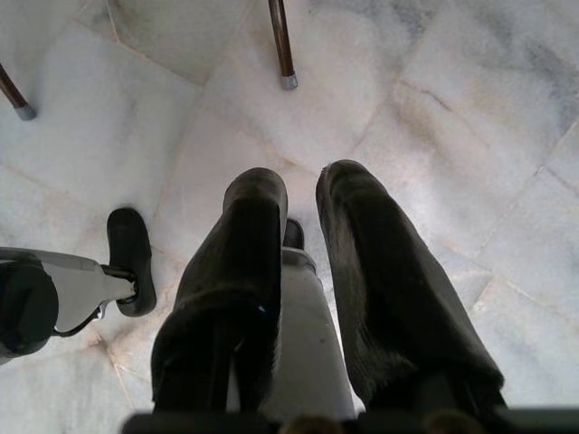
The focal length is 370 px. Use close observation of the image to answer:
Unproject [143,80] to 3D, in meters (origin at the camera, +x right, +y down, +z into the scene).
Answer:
(-0.258, -0.235, 0.644)

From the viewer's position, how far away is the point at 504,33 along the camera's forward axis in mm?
612

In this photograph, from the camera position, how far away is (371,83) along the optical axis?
0.627m

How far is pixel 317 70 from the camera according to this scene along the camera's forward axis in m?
0.628

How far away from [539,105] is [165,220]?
0.685 metres

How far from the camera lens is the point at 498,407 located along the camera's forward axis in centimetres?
8.5

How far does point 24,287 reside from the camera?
1.095 feet

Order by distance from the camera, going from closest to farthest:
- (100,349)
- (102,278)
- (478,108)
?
(102,278) < (478,108) < (100,349)

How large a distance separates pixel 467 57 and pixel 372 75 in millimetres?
163

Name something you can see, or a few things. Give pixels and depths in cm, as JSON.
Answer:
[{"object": "pale tiled floor", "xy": [434, 108], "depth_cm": 62.7}]

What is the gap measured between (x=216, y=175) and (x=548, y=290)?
627 mm

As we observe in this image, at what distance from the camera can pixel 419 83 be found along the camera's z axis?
2.046ft

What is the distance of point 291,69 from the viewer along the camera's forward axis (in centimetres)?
59.6

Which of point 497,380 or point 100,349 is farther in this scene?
point 100,349

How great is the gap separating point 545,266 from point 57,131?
2.980 feet

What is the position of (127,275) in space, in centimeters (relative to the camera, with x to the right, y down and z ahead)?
(-26.8, 10.3, 60.2)

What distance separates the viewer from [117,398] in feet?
2.319

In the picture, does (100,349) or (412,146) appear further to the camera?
(100,349)
